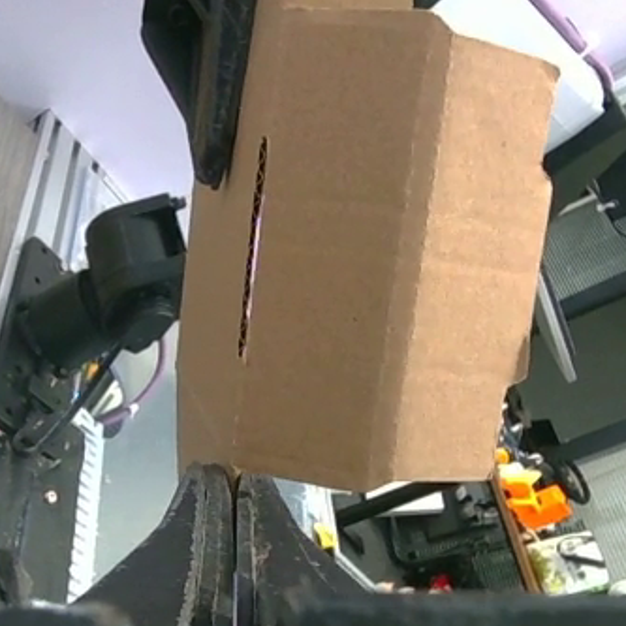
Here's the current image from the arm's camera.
Work out how far the box at 365,250 is from the camera's viewpoint.
Answer:
0.120 m
lateral offset of the box at 365,250 from the gripper fingers?
Answer:
0.023 m to the right
